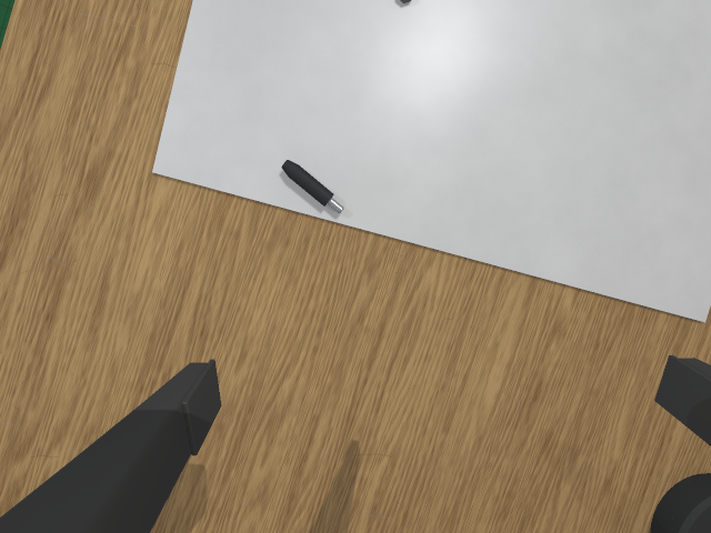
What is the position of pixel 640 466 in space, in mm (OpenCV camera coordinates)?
(228, 161, 281)

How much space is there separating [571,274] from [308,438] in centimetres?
22.8

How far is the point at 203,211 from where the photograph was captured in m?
0.23

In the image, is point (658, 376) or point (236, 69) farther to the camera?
point (658, 376)

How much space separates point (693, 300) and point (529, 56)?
226 millimetres

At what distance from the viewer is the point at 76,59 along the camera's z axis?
22.1 cm

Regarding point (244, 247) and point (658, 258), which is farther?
point (658, 258)

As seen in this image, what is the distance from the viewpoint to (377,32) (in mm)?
236

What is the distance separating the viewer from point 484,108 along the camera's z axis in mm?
247

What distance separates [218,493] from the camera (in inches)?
9.78

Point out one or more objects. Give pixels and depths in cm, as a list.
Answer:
- plug [311, 185]: 22.8 cm

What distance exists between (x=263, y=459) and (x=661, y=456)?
1.030 ft

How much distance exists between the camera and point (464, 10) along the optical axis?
0.24m

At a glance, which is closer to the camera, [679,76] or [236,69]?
[236,69]

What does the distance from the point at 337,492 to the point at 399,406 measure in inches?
3.05

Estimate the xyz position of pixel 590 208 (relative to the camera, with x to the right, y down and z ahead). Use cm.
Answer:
(17.4, -4.3, 26.0)

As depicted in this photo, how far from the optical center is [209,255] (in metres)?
0.24

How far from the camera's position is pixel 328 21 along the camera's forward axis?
9.14 inches
